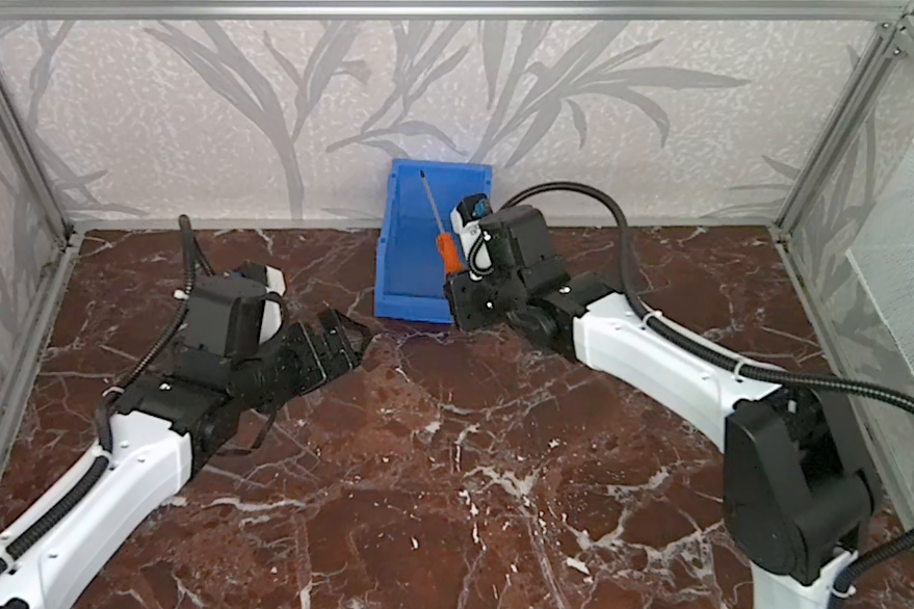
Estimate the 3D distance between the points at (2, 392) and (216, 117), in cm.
50.0
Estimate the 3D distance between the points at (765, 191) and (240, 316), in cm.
95.9
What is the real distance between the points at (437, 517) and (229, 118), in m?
0.634
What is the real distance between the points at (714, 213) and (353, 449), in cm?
73.9
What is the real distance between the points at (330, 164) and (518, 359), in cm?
41.8
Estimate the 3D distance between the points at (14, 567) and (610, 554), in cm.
66.9
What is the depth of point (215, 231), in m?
1.245
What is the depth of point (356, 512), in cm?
92.6
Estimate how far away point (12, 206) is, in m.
1.151
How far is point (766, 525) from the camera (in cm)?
53.2
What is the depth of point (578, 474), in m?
0.963
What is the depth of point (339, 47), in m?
1.034
